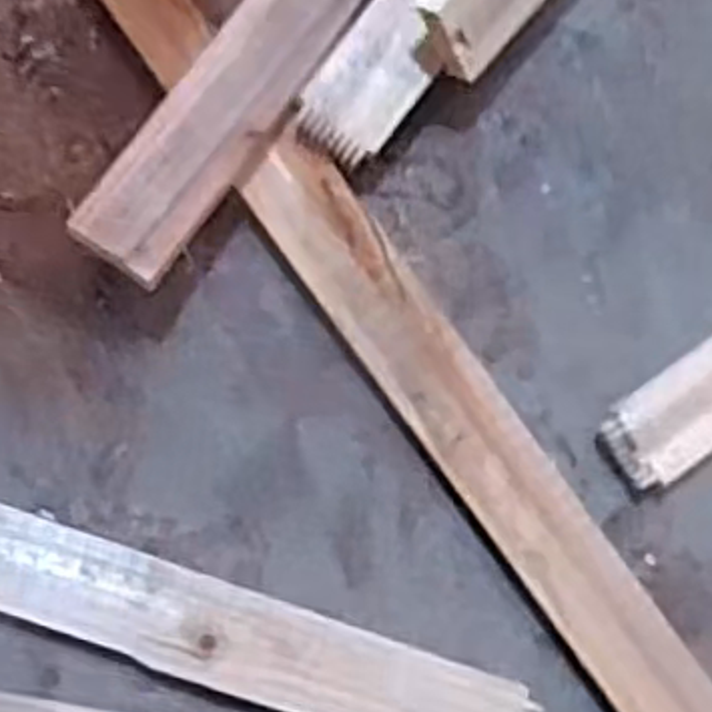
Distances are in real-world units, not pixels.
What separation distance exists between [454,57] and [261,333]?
0.465ft

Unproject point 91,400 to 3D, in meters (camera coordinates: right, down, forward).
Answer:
(-0.110, 0.019, 0.519)

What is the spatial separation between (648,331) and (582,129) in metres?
0.10

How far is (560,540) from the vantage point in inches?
20.18

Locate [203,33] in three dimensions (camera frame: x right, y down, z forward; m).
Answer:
(-0.064, -0.138, 0.528)

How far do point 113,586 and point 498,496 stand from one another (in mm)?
162

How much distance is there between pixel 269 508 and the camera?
517 millimetres

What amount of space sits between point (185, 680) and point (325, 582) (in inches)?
2.76

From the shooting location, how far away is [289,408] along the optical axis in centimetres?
52.4

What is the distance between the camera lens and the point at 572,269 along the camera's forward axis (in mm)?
540

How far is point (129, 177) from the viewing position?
492 mm

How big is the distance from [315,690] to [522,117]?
0.27 m

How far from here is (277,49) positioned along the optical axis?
0.51 m

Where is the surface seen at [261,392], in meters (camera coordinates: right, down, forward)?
(-0.040, 0.016, 0.523)

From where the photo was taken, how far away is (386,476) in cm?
52.6

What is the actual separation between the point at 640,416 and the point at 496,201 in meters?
0.11

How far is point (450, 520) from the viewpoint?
1.723 feet

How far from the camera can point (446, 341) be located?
51.2 centimetres
